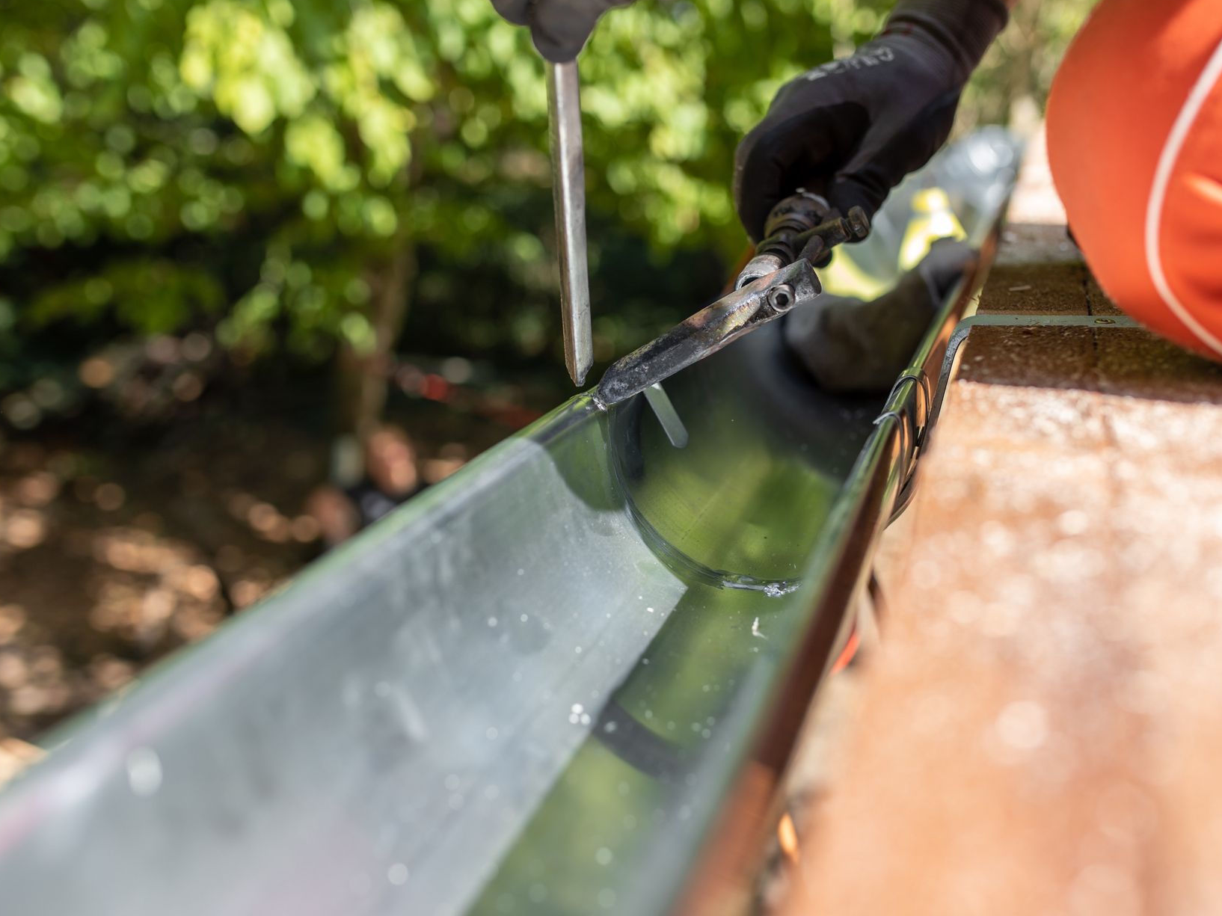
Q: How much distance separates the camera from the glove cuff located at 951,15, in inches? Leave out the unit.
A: 27.2
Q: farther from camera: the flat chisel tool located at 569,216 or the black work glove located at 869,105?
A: black work glove
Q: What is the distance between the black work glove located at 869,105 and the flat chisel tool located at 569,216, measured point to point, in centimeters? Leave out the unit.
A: 23.0
